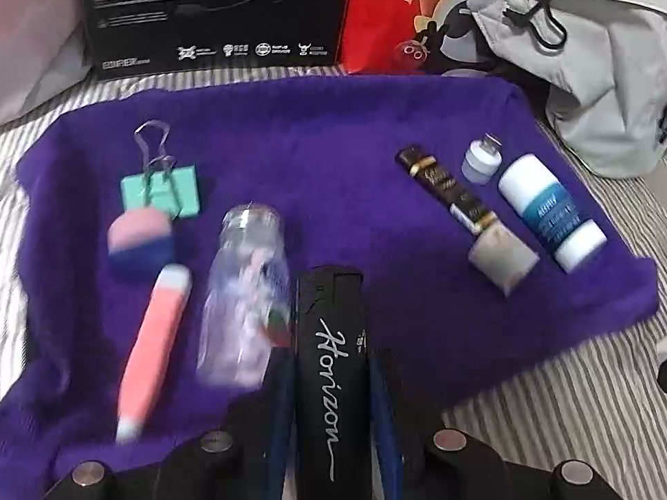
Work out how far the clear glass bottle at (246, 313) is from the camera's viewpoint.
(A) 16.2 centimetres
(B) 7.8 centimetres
A
